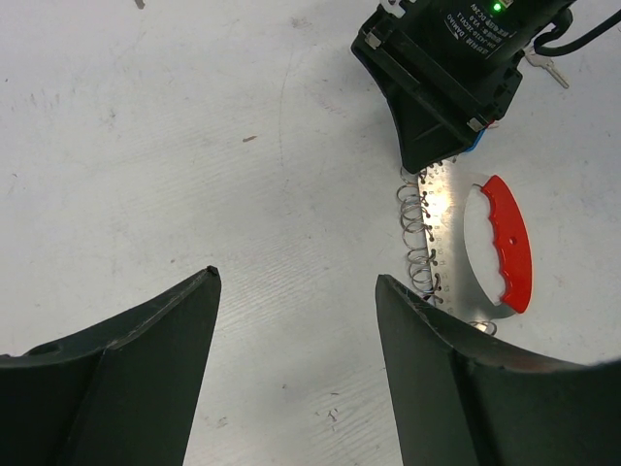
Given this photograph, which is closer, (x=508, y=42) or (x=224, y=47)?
(x=508, y=42)

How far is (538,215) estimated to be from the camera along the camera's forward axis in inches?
12.89

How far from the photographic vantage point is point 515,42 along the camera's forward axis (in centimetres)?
19.9

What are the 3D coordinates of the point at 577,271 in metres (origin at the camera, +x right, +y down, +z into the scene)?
(0.227, 0.029, 0.317)

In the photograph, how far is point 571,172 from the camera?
1.106 ft

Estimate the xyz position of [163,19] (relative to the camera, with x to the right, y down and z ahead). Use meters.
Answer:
(-0.139, -0.208, 0.361)

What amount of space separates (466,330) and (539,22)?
0.179 m

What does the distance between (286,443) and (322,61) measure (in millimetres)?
327

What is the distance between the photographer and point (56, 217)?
316mm

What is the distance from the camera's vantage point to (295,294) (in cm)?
30.8

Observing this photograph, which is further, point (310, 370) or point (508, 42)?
point (310, 370)

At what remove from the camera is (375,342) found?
0.988ft

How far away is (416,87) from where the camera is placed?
23.5 centimetres

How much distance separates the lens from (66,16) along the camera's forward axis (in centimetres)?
35.9

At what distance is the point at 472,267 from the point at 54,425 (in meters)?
0.311

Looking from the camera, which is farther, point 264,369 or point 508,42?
point 264,369

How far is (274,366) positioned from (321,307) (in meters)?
0.059
